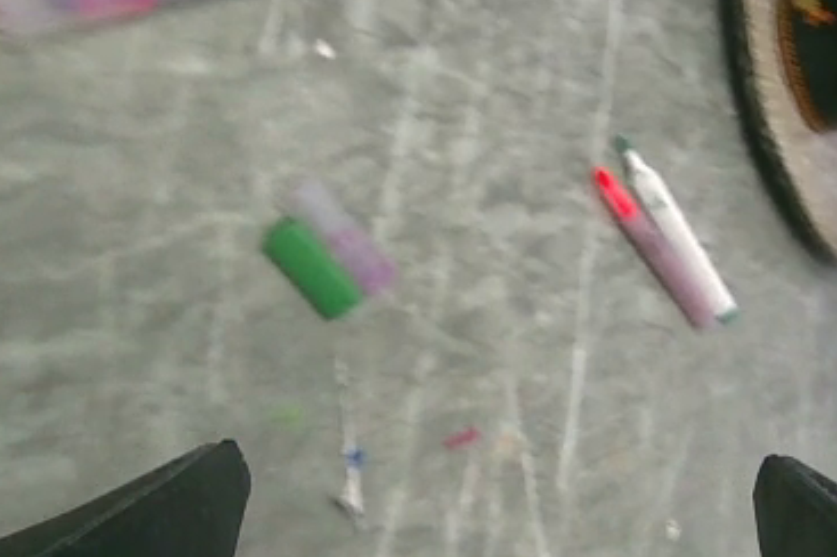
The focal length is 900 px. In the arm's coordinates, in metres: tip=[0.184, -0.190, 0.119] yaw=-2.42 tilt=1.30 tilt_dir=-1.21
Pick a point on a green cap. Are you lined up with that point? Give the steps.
Green cap: at (290, 243)
Where the gripper would land, going straight down: (154, 500)
Offset right in the picture ≈ 0.027 m
Offset up in the picture ≈ 0.073 m
Picture right, in the arm's axes = (cos(yaw), sin(yaw)) = (cos(-2.42), sin(-2.42)) = (-0.751, -0.661)
Picture up, in the arm's axes = (-sin(yaw), cos(yaw)) = (0.661, -0.751)
Move = offset right * picture right + offset up * picture up = 0.027 * (-0.751, -0.661) + 0.073 * (0.661, -0.751) = (0.028, -0.073) m
Target = tip + move = (0.184, -0.190) + (0.028, -0.073) = (0.212, -0.263) m
Distance to move = sqrt(0.028^2 + (-0.073)^2) = 0.078 m
Lined up (within 0.02 m)? 0.078 >= 0.02, so no
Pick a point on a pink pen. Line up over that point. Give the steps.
Pink pen: at (635, 222)
Where the gripper would land, going straight down: (154, 500)
Offset right in the picture ≈ 0.199 m
Offset up in the picture ≈ 0.135 m
Picture right, in the arm's axes = (cos(yaw), sin(yaw)) = (cos(-2.42), sin(-2.42)) = (-0.751, -0.661)
Picture up, in the arm's axes = (-sin(yaw), cos(yaw)) = (0.661, -0.751)
Move = offset right * picture right + offset up * picture up = 0.199 * (-0.751, -0.661) + 0.135 * (0.661, -0.751) = (-0.060, -0.233) m
Target = tip + move = (0.184, -0.190) + (-0.060, -0.233) = (0.124, -0.423) m
Distance to move = sqrt((-0.060)^2 + (-0.233)^2) = 0.241 m
Lined up before moving (within 0.02 m)? 0.241 >= 0.02, so no
